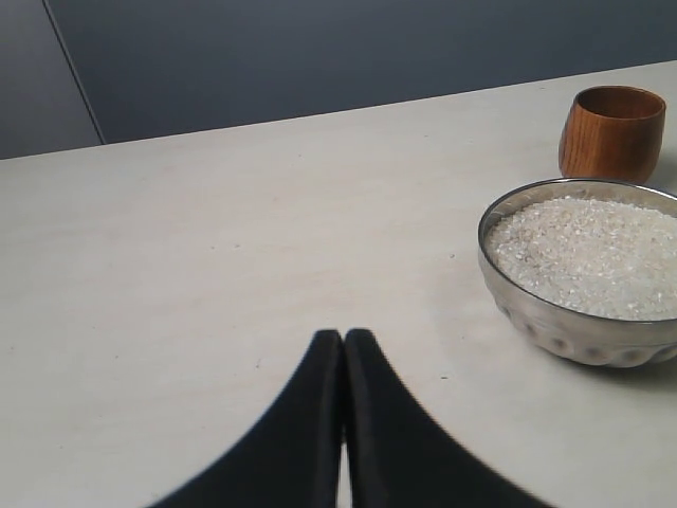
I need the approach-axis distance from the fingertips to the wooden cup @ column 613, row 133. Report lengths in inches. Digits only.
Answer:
11.9
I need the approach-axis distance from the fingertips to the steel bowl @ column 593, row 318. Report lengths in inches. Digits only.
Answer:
4.9
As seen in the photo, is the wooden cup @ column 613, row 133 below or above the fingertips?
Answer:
above
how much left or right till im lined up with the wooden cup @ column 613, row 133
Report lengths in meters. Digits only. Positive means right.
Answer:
0.210
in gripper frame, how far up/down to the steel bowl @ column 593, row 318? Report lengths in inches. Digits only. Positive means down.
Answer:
2.3
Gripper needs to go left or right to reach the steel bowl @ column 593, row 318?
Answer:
right
